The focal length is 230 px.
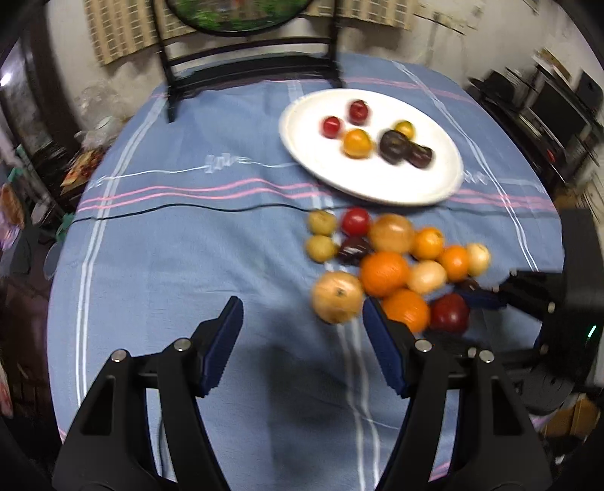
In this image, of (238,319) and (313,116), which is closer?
(238,319)

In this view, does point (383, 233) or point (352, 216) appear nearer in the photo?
point (383, 233)

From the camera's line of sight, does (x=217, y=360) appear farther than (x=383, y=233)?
No

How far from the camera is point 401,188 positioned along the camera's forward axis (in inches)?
10.40

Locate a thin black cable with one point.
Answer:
[185, 204]

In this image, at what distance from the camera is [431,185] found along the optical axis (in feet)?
0.869

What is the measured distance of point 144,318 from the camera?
0.184m

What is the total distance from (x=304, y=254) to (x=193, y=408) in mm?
184

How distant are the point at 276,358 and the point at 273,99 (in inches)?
15.94

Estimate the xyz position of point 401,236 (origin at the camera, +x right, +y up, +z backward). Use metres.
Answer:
(0.091, 0.003, -0.198)

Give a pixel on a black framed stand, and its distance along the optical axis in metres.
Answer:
[249,64], 0.366 metres

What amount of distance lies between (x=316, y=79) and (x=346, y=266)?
43.7 centimetres

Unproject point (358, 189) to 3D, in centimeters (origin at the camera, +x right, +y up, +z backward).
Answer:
(5.6, 5.0, -22.3)

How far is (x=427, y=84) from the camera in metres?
0.426

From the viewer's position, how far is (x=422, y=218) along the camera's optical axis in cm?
24.9

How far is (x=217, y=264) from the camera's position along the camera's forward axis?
0.215 meters

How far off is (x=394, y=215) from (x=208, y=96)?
1.406ft

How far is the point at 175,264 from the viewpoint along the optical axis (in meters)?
0.213

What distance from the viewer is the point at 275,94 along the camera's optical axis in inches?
14.93
